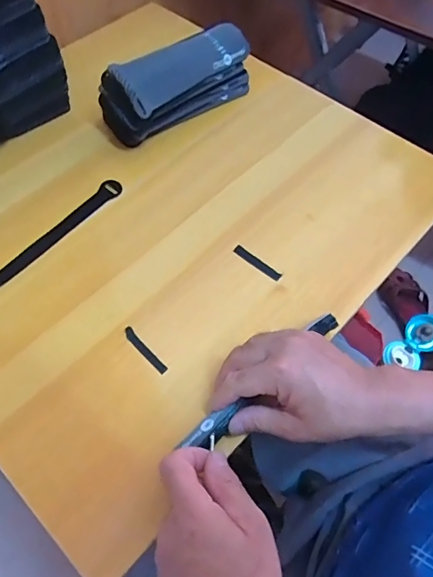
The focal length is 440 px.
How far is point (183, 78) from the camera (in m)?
0.542
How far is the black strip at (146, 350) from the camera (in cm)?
43.6
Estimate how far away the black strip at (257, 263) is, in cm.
48.6
